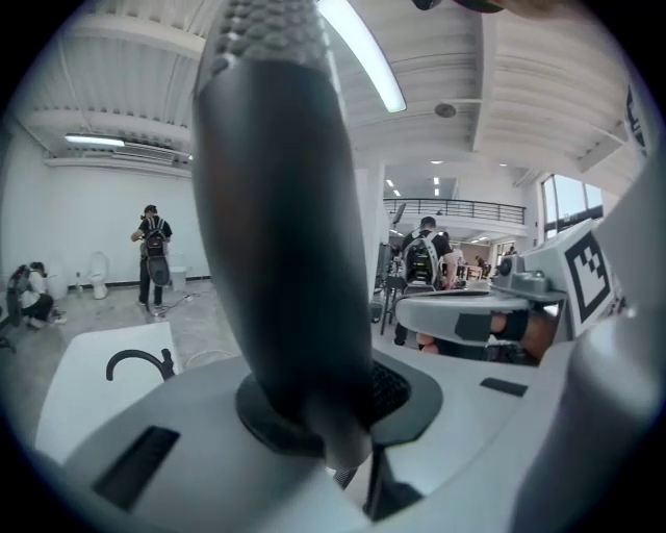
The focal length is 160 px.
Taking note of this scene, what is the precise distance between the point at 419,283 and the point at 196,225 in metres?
4.552

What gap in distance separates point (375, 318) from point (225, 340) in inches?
85.02

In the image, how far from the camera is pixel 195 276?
314.0cm

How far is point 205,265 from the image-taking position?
131.93 inches

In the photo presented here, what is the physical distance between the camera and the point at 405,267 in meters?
1.513

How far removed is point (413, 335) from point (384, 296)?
0.907 meters

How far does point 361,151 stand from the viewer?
7.789ft

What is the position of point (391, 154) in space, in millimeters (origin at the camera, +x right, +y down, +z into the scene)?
(912, -1677, 2086)

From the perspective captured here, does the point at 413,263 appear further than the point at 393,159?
No

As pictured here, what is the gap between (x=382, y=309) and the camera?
2451 mm

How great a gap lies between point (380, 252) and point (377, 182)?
1214mm

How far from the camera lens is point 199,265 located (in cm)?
321.4

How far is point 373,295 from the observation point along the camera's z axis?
105.95 inches

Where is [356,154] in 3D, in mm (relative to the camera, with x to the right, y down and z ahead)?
(406, -1887, 2428)

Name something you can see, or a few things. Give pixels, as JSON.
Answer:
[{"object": "bathtub", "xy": [84, 380]}]

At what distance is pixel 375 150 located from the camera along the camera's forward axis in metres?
2.226
